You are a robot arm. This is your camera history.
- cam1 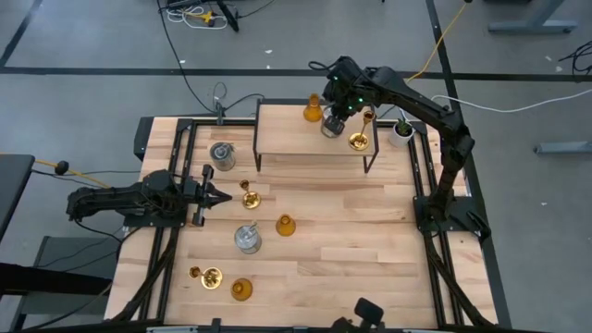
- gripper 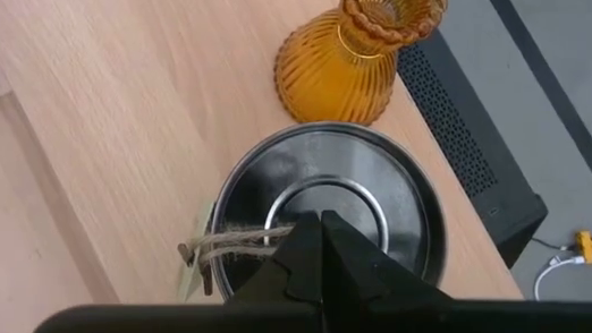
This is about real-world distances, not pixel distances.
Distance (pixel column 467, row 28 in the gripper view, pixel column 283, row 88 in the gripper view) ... 137 centimeters
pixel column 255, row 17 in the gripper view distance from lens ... 21 centimeters
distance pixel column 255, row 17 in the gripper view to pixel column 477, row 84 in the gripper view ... 130 centimeters
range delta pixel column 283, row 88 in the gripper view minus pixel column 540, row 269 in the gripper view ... -107 centimeters
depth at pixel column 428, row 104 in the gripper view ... 56 centimeters
